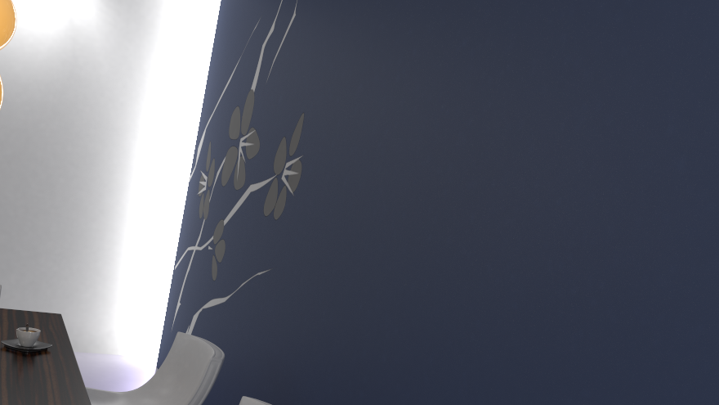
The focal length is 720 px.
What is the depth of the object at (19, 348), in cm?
284.7
